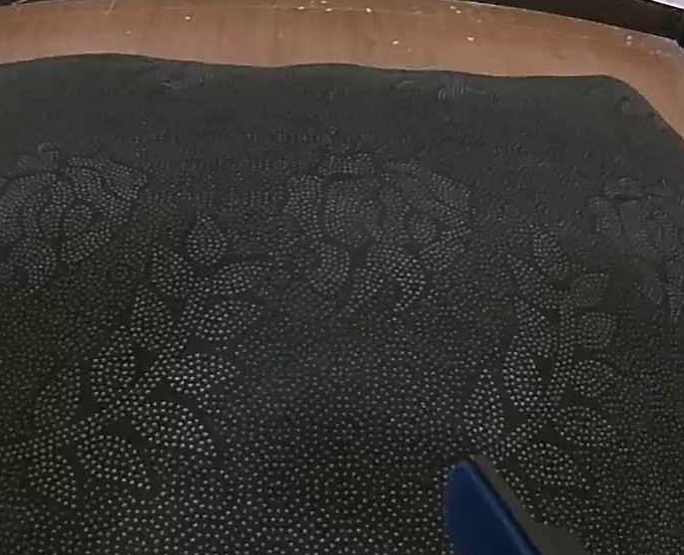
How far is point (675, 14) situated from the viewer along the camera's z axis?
1483 mm

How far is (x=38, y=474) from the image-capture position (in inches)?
7.66

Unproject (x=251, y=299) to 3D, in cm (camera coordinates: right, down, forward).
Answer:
(-3.7, 0.9, 25.6)

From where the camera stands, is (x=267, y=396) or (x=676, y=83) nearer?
(x=267, y=396)

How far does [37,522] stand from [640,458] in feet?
0.767

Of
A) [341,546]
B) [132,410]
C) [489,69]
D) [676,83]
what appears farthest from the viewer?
[676,83]

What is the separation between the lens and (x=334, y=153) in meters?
0.323

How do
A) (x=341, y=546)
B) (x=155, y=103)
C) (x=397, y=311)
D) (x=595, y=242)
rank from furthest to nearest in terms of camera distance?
(x=155, y=103) → (x=595, y=242) → (x=397, y=311) → (x=341, y=546)

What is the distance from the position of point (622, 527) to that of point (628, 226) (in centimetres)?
16.9

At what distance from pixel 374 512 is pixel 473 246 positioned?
0.138 m

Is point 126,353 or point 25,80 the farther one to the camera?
point 25,80

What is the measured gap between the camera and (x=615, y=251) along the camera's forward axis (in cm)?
30.2

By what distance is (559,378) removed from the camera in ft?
0.814

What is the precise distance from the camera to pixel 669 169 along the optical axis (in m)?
0.360

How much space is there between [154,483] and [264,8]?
135.8 cm

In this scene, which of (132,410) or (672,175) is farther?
(672,175)

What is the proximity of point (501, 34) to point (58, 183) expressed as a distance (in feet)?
4.381

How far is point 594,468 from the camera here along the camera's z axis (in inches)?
8.79

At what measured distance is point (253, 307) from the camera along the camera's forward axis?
0.254 meters

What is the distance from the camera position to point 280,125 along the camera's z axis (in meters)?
0.335

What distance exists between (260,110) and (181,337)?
15.9 cm

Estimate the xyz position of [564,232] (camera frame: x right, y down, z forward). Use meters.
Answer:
(0.116, -0.023, 0.305)

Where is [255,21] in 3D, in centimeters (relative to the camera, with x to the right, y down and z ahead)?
(-17.4, -58.0, 130.8)
